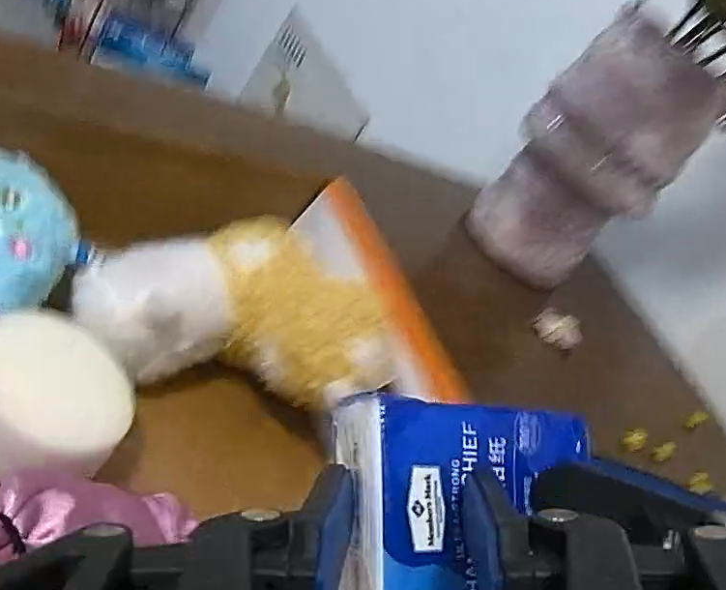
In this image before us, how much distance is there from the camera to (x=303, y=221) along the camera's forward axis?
37.2cm

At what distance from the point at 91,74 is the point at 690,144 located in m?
0.455

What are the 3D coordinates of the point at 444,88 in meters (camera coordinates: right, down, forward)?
(0.121, -0.314, 1.065)

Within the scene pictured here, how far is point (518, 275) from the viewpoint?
607 millimetres

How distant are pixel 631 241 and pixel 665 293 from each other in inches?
2.98

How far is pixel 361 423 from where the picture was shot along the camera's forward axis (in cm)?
14.9

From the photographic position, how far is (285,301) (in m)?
0.290

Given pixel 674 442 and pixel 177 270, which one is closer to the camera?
pixel 177 270

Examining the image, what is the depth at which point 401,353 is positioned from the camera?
30.4cm

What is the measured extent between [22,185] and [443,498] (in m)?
0.213

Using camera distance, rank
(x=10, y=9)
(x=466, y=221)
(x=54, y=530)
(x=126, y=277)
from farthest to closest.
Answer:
(x=10, y=9) > (x=466, y=221) > (x=126, y=277) > (x=54, y=530)

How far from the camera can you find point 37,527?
0.590 ft

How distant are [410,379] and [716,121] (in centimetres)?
38.9

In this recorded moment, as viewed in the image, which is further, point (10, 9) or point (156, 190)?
point (10, 9)

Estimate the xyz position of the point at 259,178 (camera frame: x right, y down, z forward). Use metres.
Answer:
(-0.050, -0.056, 0.346)

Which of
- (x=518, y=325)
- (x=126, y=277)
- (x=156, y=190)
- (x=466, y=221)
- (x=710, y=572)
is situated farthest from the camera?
(x=466, y=221)

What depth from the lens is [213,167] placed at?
0.331 metres

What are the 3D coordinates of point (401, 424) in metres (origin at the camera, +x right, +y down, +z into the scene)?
(0.008, 0.027, 0.147)

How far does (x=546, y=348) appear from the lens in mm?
536

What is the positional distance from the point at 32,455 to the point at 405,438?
0.128 m

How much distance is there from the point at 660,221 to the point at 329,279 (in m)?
0.565

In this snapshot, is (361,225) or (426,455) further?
(361,225)

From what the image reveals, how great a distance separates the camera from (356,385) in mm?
281
